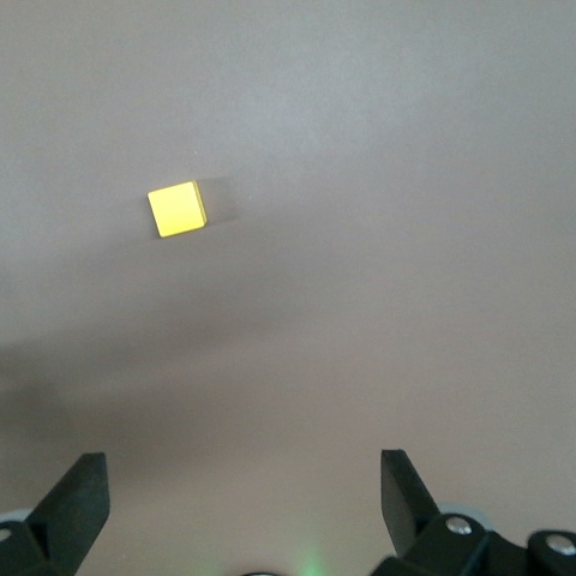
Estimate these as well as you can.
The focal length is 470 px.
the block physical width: 5.4 cm
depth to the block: 51.0 cm
